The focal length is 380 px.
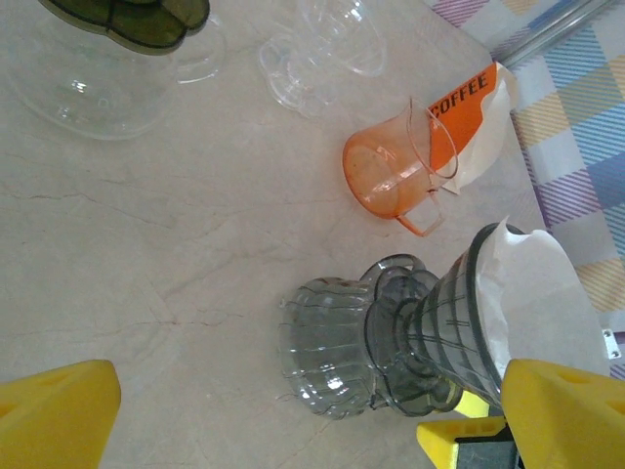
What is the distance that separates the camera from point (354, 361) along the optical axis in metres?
0.244

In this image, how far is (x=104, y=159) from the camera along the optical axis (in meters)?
0.262

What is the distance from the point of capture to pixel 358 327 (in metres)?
0.247

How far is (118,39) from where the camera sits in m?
0.188

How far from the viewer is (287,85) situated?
15.57 inches

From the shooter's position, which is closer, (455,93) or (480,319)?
(480,319)

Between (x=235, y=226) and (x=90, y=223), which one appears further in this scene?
(x=235, y=226)

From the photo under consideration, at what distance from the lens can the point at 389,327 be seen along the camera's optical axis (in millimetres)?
235

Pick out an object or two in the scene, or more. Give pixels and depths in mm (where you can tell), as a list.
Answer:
- printed paper packet (479,107): 478 mm
- matt white paper filter (547,294): 191 mm
- smoke-grey transparent dripper (439,314)
- stone-patterned tabletop (146,253): 260 mm
- glossy translucent orange plastic cup (386,171): 394 mm

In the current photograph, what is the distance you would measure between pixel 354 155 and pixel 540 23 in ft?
2.114

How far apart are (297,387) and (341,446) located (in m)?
0.067

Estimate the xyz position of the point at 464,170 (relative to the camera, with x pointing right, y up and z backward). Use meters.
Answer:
(0.210, 0.087, -0.510)

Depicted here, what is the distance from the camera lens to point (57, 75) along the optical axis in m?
0.260

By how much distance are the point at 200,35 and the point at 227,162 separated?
12.8 cm

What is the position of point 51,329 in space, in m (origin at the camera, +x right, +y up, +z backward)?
(-0.144, -0.053, -0.214)

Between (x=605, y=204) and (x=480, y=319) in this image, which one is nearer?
(x=480, y=319)

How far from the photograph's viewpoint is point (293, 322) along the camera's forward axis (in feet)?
0.986

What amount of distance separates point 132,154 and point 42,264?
0.096 m
